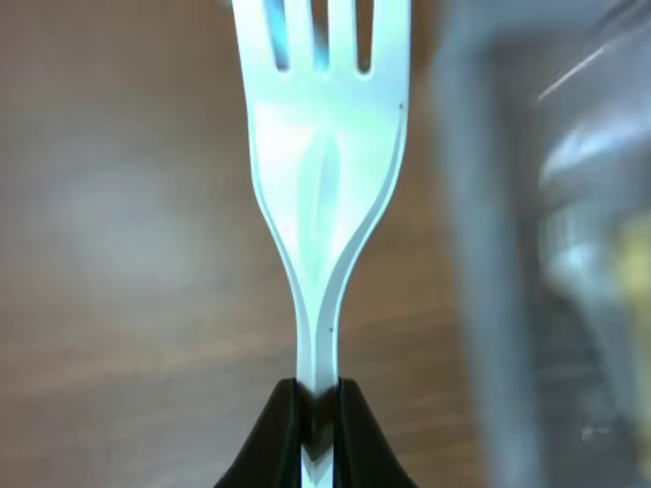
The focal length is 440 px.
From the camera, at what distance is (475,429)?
0.925 ft

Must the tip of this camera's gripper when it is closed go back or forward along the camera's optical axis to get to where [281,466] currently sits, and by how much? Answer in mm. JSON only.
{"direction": "back", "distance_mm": 36}

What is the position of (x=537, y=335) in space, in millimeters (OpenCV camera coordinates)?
(134, 58, 277)

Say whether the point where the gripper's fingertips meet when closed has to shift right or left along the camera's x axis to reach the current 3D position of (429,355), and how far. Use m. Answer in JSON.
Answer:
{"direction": "right", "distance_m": 0.068}

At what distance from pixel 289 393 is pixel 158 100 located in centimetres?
25.8

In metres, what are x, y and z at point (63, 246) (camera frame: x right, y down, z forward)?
(-0.178, 0.001, 0.294)

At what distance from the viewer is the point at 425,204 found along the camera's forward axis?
0.278m

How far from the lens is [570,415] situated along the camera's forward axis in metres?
0.278

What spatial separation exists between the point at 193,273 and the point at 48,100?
5.98 inches

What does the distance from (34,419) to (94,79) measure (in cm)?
23.6

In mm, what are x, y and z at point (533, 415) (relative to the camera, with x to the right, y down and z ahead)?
(133, 109, 279)

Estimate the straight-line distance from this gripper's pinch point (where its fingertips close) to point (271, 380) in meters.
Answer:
0.204

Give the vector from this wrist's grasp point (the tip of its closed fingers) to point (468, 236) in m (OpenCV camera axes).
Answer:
(0.091, -0.039, 0.182)

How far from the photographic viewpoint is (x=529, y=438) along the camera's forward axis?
0.919 feet

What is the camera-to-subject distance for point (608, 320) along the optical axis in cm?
27.3

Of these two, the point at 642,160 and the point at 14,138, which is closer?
the point at 642,160

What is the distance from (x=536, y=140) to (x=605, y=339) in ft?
0.432

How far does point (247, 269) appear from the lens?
0.287m

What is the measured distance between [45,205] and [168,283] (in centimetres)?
10.1

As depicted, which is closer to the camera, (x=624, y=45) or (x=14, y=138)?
(x=624, y=45)

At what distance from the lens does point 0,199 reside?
0.971ft

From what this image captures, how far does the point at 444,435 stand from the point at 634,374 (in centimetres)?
12.4

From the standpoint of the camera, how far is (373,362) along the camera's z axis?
0.932ft

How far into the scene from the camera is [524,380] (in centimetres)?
27.9
